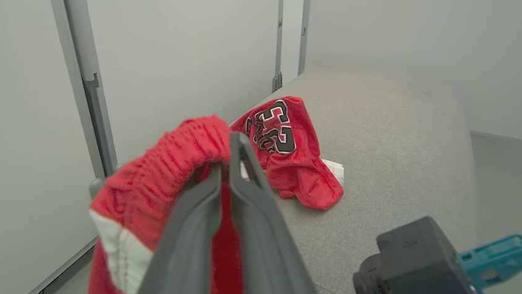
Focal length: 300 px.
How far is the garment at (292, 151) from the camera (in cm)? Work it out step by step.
True size ≈ 19.0 cm
Opposite edges: (260, 106), (330, 206)
Apparent size = √((330 - 260)² + (206 - 106)²) = 122 px
Depth = focal length × true size / apparent size = 300 × 19.0 / 122 = 46.7 cm
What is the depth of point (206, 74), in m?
1.090
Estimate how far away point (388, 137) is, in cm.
65.6
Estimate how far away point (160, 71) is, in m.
0.886
